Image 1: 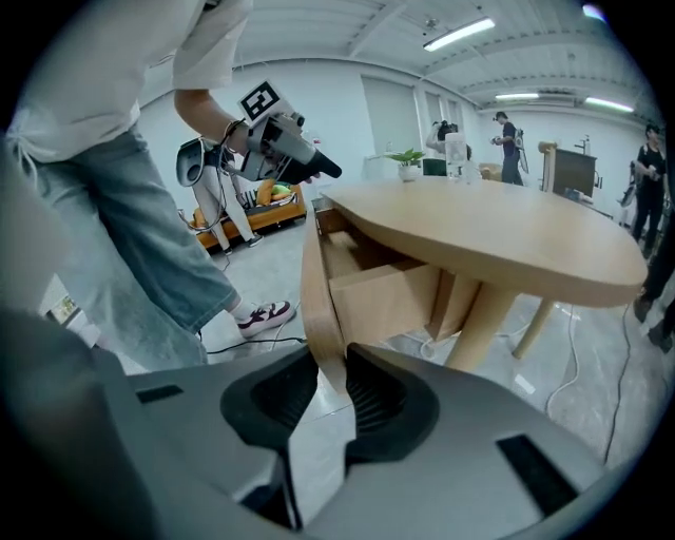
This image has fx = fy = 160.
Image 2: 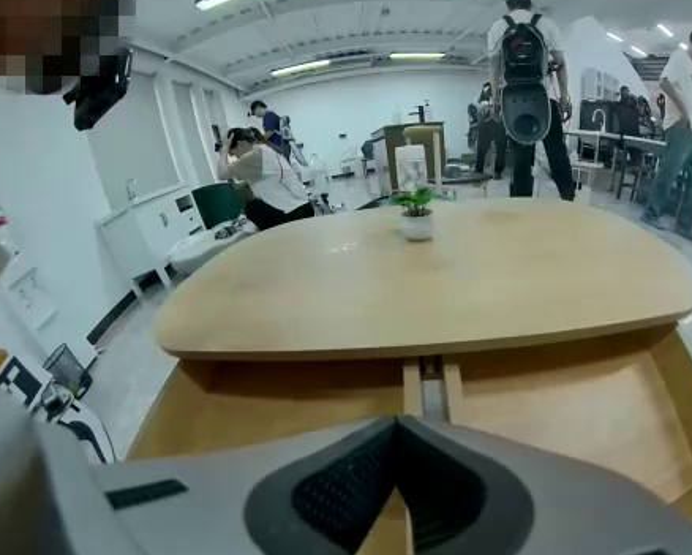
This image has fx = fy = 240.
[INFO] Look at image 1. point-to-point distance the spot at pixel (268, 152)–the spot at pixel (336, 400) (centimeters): 60.5
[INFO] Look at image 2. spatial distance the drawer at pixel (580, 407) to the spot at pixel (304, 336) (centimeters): 34.5
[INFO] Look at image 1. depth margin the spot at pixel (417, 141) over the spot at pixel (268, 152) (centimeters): 263.0
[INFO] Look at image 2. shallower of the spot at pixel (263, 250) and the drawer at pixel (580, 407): drawer at pixel (580, 407)
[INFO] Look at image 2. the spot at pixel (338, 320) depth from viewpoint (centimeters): 25.9
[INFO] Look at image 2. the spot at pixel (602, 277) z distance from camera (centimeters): 19.0
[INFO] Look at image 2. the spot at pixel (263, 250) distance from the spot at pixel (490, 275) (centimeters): 45.9
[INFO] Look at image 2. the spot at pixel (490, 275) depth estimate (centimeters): 25.7
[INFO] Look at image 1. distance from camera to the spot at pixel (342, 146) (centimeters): 231.0
